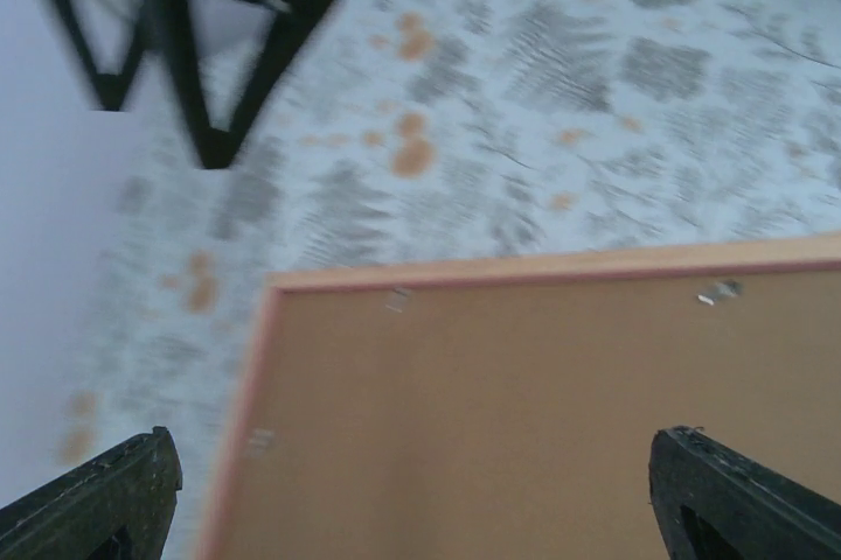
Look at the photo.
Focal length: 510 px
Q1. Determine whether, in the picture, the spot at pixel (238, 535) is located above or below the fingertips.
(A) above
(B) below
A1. (B) below

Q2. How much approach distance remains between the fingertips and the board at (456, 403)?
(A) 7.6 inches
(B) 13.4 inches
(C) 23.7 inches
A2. (A) 7.6 inches

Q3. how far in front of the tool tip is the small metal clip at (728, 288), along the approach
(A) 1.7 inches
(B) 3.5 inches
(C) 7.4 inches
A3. (C) 7.4 inches

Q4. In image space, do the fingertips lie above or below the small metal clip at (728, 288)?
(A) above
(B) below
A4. (B) below

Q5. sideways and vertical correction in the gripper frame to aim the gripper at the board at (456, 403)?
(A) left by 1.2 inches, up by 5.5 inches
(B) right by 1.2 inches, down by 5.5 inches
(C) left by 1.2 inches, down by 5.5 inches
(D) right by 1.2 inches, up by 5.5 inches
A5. (B) right by 1.2 inches, down by 5.5 inches

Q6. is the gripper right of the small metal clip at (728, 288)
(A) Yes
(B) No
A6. (B) No

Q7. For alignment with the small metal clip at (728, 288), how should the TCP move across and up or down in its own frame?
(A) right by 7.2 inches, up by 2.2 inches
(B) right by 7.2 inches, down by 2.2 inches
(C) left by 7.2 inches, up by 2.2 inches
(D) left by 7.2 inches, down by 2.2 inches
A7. (B) right by 7.2 inches, down by 2.2 inches

